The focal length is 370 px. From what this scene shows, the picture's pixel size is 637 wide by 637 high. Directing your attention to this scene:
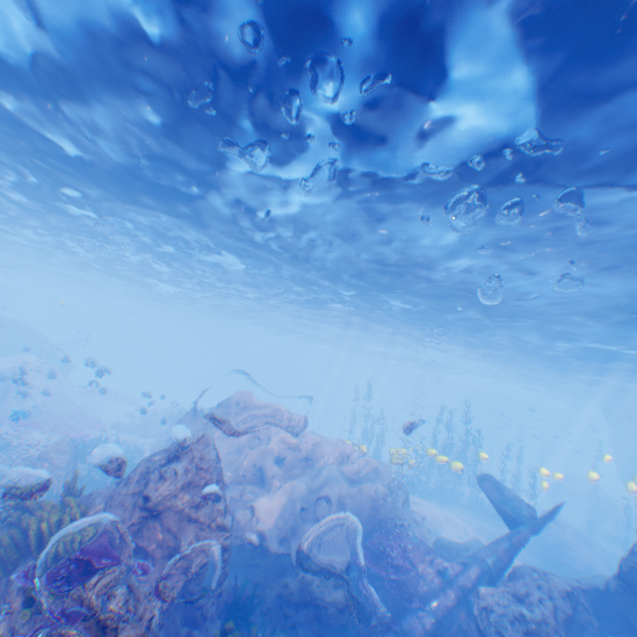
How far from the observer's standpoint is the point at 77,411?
31.5 meters

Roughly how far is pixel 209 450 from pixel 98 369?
1236 centimetres

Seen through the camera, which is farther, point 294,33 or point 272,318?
point 272,318

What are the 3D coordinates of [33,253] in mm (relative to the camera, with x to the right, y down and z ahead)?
(-27062, -6326, 36723)

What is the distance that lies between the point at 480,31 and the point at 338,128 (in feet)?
12.8

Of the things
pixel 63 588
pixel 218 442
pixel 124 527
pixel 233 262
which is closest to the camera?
pixel 63 588

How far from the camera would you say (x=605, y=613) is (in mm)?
11444

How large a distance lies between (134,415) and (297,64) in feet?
123

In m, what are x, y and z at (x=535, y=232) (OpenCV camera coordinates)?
(7.03, -2.80, 11.49)

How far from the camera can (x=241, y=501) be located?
13.3 metres

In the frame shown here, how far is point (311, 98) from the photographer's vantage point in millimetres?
8310

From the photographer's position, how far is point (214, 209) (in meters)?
15.9

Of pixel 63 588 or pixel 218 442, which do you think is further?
pixel 218 442

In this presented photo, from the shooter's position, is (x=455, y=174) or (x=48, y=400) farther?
(x=48, y=400)

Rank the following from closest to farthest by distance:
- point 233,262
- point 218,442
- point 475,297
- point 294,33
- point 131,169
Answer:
point 294,33
point 131,169
point 218,442
point 475,297
point 233,262

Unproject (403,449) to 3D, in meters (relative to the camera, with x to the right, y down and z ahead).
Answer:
(4.22, 6.40, 18.40)

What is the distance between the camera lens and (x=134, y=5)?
23.4ft

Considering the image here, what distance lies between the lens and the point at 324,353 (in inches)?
2701

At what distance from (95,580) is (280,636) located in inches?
138

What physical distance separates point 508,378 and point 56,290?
74.4 m

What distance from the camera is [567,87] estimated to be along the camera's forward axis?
6.43 meters

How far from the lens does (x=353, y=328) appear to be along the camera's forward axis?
120 feet

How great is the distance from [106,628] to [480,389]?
71.6m
